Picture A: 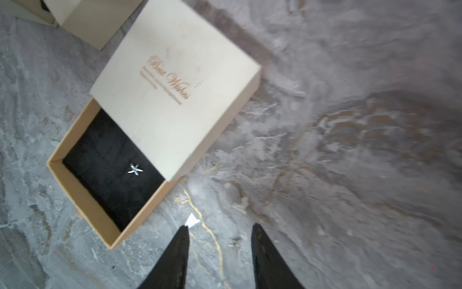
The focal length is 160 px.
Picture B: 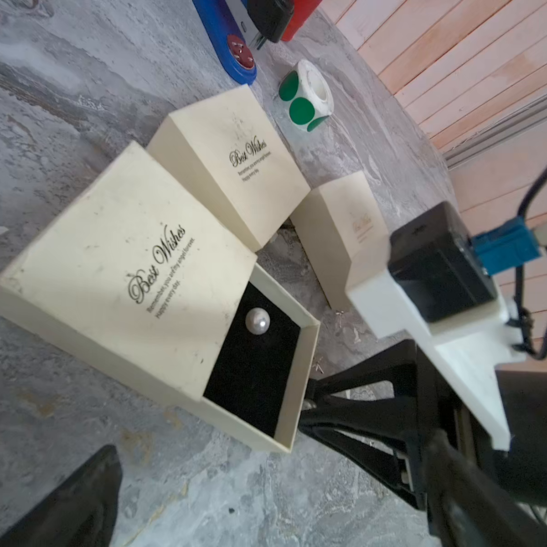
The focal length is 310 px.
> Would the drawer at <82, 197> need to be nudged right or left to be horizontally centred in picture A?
right
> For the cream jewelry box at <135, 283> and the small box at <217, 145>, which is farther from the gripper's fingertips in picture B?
the small box
